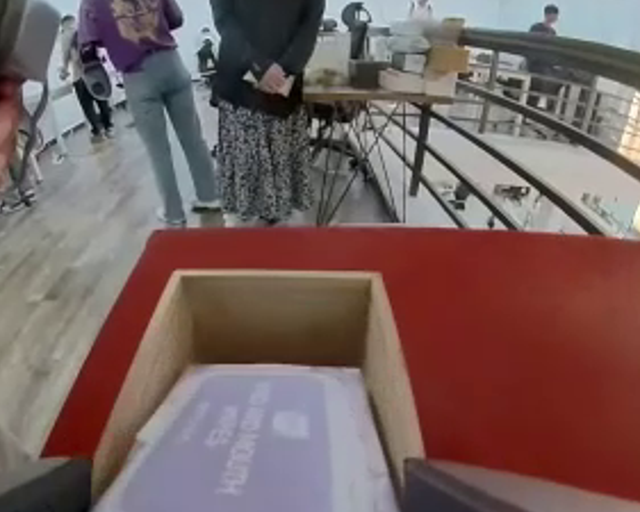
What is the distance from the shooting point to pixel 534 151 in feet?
11.936

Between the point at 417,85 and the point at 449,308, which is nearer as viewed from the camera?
the point at 449,308

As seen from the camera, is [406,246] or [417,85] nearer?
[406,246]

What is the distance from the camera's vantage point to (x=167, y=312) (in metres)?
0.178

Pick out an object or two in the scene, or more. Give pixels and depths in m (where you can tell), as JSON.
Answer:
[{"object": "container", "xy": [272, 319], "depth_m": 0.221}, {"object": "packet", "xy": [249, 485]}]

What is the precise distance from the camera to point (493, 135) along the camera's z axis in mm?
3748

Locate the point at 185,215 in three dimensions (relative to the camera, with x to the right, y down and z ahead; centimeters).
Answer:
(-77.1, -25.1, 188.1)

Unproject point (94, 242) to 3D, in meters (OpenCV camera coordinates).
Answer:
(-1.311, -0.104, 1.726)

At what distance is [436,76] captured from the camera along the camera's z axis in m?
1.347

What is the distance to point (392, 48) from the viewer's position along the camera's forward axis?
1.371 m

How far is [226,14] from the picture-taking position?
3.731 ft

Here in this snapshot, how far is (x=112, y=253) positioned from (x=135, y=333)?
165.4cm

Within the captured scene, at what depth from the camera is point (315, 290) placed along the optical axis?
0.693 feet

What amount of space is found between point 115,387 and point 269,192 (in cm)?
133.7

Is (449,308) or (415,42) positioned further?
(415,42)

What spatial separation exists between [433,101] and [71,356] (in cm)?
181.5

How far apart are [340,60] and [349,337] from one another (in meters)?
1.649

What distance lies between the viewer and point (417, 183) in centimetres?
200.7
